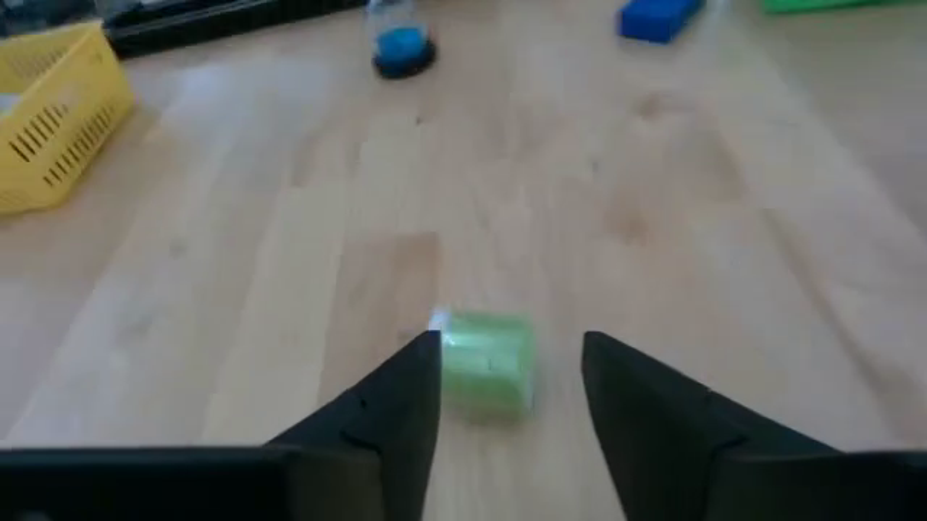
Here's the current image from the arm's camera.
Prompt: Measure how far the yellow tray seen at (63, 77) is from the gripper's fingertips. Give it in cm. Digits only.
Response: 36

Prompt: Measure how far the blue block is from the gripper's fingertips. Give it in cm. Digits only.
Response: 25

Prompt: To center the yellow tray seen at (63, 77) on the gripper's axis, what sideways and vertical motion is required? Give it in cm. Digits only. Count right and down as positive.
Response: (-27, -7)

